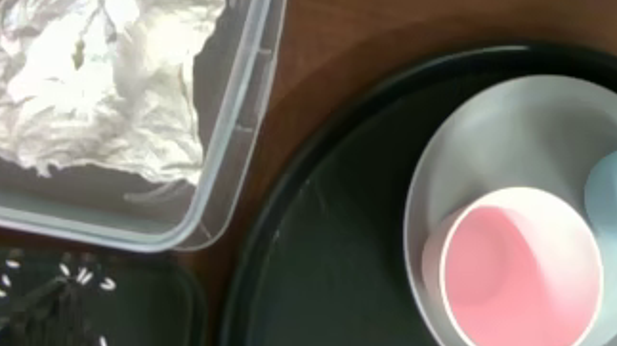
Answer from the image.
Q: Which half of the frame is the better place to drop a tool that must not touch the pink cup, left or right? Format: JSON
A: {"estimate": "left"}
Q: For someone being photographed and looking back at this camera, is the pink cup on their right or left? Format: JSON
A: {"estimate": "left"}
